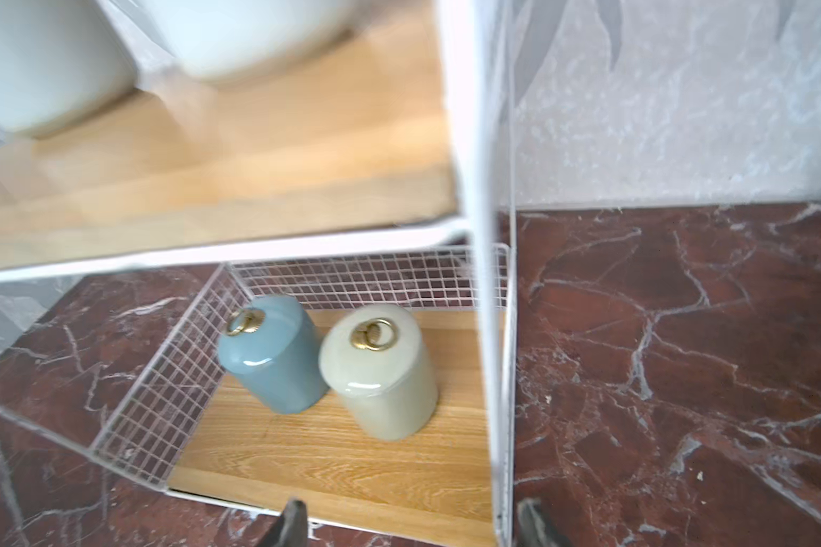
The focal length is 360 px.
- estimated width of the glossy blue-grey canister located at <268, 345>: 0.098 m
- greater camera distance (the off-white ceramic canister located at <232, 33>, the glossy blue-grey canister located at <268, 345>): the glossy blue-grey canister
